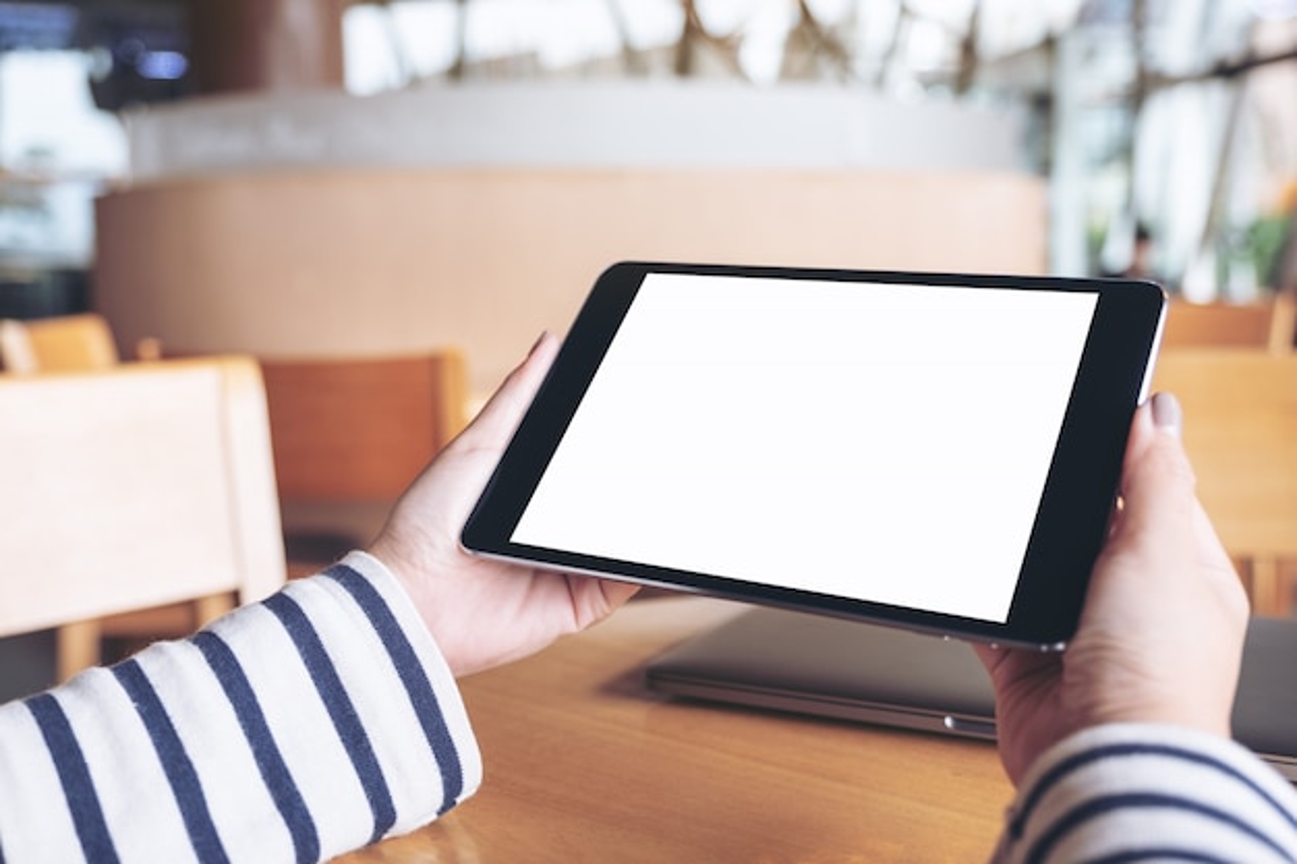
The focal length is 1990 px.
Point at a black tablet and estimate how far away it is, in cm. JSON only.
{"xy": [836, 444], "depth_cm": 60.0}
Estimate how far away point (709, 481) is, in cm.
61.6
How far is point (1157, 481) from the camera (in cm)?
54.3
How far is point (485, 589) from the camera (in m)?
0.667
